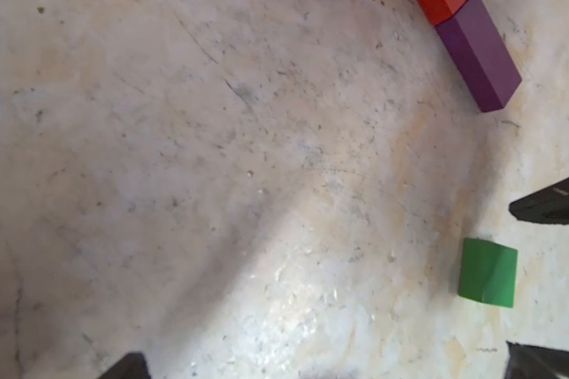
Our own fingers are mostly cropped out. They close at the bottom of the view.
Is the closest approach of the TCP's axis to the purple block at (470, 38) within 0.04 m? True or false?
Answer:
False
So how far away from us is the purple block at (470, 38) in this picture in meters? Roughly is fine.
Answer:
0.20 m
